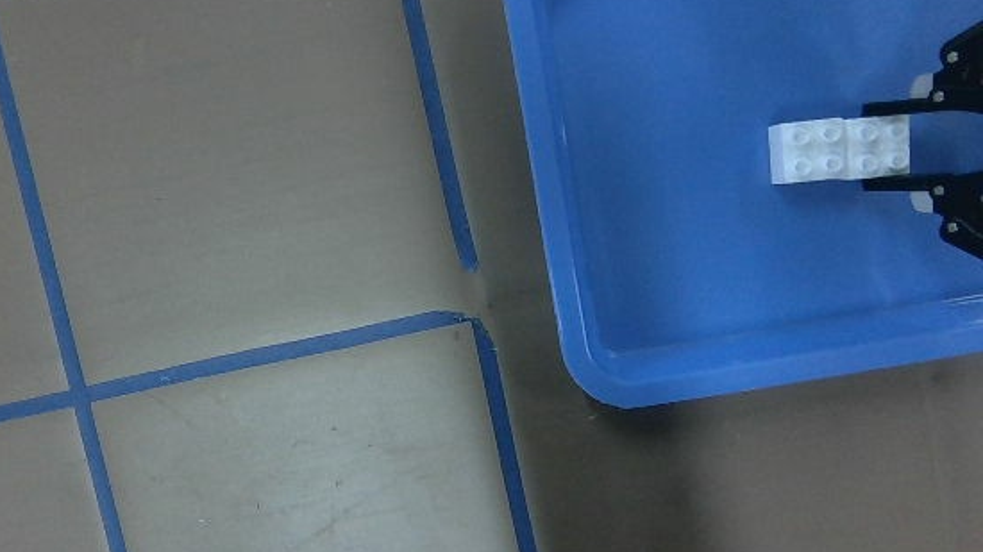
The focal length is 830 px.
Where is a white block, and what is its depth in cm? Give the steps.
Position in the image: (846, 149)
Endpoints: (771, 153), (909, 145)
Size in the image = sqrt((909 - 771)**2 + (153 - 145)**2) = 138 px
Real size ~ 7.0 cm
Depth = focal length * real size / size in the image = 830 * 7.0 / 138 = 42.1 cm
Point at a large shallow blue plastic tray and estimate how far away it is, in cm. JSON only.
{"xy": [694, 15], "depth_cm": 45.4}
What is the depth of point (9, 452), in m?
0.492
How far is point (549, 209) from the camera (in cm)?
43.4
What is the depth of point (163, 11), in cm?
46.7
